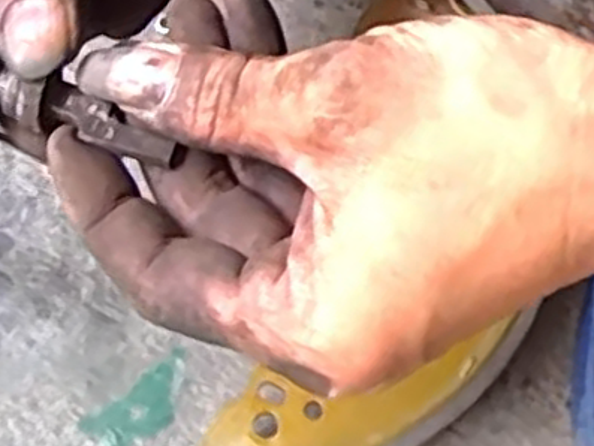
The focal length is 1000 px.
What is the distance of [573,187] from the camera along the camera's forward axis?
203 mm

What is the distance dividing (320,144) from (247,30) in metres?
0.05

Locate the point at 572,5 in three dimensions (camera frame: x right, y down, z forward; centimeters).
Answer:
(11.8, -9.5, 44.5)

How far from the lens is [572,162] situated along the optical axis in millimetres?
201

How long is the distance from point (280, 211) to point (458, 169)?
0.06 meters

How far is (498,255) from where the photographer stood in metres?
0.20

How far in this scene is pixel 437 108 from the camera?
0.20 m

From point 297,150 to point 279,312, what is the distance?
1.40 inches

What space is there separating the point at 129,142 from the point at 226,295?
49 millimetres

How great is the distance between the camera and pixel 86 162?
0.23 meters

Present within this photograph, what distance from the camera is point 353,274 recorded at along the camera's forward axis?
0.658 ft

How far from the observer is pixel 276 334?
0.669 ft

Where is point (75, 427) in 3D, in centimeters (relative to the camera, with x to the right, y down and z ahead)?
(-8.0, 7.4, 35.6)

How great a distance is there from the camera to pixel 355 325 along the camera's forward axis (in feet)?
0.66

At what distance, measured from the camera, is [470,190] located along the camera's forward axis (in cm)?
20.1

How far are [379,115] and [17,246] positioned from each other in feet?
0.73

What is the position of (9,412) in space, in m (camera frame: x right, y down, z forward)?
(-0.104, 0.069, 0.356)
